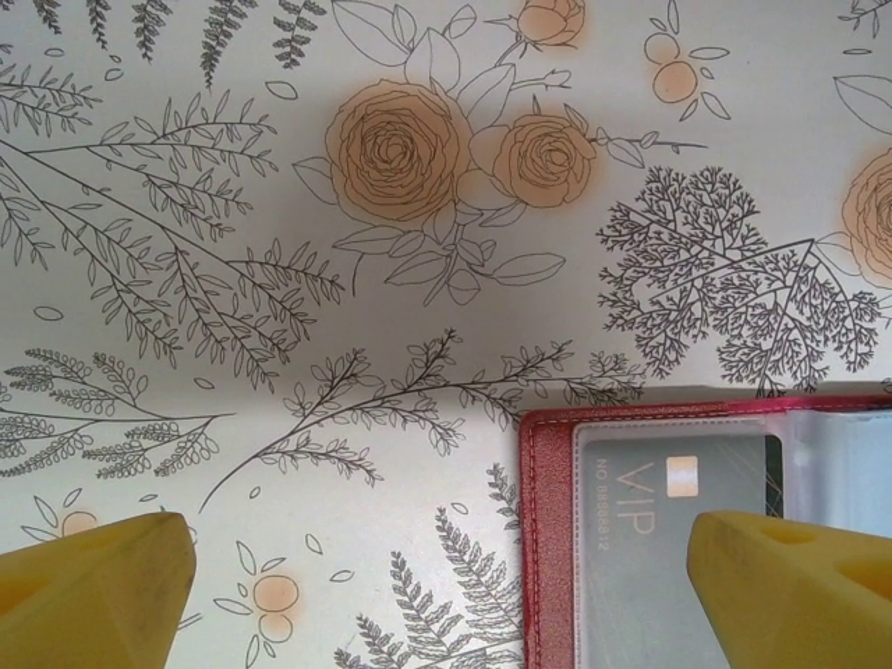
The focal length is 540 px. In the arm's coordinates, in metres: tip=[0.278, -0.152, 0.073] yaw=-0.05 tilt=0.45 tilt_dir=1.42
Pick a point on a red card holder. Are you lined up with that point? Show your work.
Red card holder: at (549, 428)
Where the gripper would land: (449, 456)
Gap right in the image: about 0.027 m
Gap up in the image: about 0.008 m
Image right, in the arm's axes = (cos(yaw), sin(yaw)) = (cos(-0.05), sin(-0.05)) = (0.999, -0.050)
Image up, in the arm's axes = (-sin(yaw), cos(yaw)) = (0.050, 0.999)
Move = gap right * image right + gap up * image up = 0.027 * (0.999, -0.050) + 0.008 * (0.050, 0.999) = (0.027, 0.007) m
Target = tip + move = (0.278, -0.152) + (0.027, 0.007) = (0.305, -0.145) m
Length of the move = sqrt(0.027^2 + 0.007^2) = 0.028 m
Lined up (within 0.02 m)? 0.028 >= 0.02, so no
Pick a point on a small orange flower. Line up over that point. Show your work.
Small orange flower: at (547, 21)
Where the gripper would land: (449, 456)
Gap right in the image: about 0.029 m
Gap up in the image: about 0.122 m
Image right, in the arm's axes = (cos(yaw), sin(yaw)) = (cos(-0.05), sin(-0.05)) = (0.999, -0.050)
Image up, in the arm's axes = (-sin(yaw), cos(yaw)) = (0.050, 0.999)
Move = gap right * image right + gap up * image up = 0.029 * (0.999, -0.050) + 0.122 * (0.050, 0.999) = (0.035, 0.120) m
Target = tip + move = (0.278, -0.152) + (0.035, 0.120) = (0.313, -0.032) m
Length of the move = sqrt(0.035^2 + 0.120^2) = 0.125 m
Lined up to begin with (within 0.02 m)? 0.125 >= 0.02, so no
